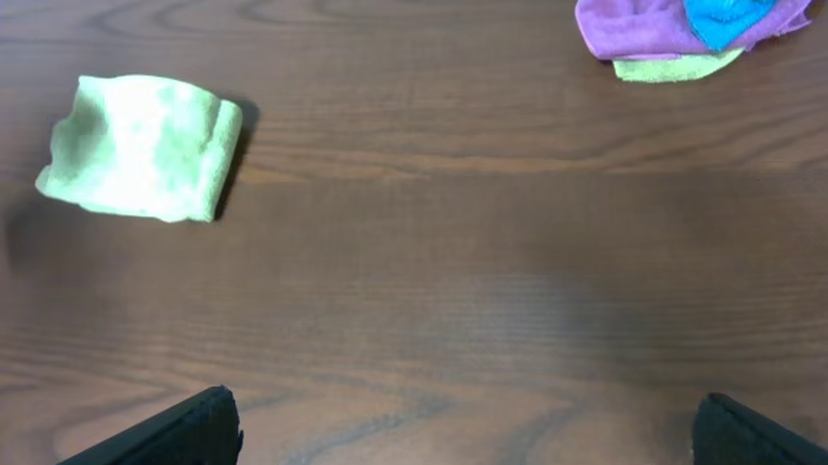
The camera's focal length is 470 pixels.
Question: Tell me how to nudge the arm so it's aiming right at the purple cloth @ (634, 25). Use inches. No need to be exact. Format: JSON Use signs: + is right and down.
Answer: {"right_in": 6, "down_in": -3}

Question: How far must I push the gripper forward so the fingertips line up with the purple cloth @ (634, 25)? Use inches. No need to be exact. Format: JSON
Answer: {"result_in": 14}

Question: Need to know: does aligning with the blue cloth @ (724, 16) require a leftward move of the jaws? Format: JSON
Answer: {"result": false}

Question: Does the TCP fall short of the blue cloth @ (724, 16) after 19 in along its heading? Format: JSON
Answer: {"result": false}

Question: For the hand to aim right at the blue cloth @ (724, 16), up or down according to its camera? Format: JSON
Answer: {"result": "up"}

